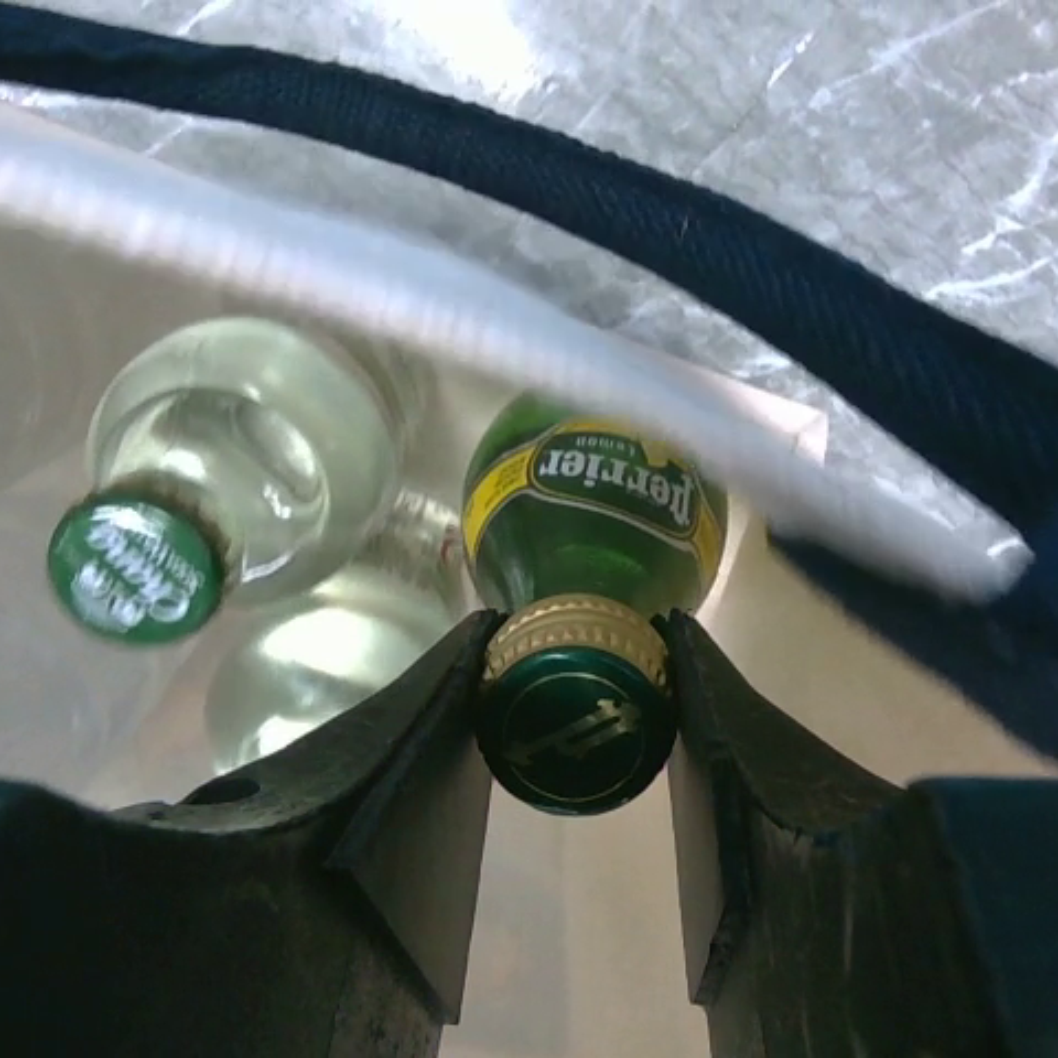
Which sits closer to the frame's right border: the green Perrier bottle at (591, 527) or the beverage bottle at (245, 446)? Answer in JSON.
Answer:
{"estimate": "the green Perrier bottle"}
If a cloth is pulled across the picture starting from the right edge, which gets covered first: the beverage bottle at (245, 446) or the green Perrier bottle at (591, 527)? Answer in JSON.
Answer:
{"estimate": "the green Perrier bottle"}
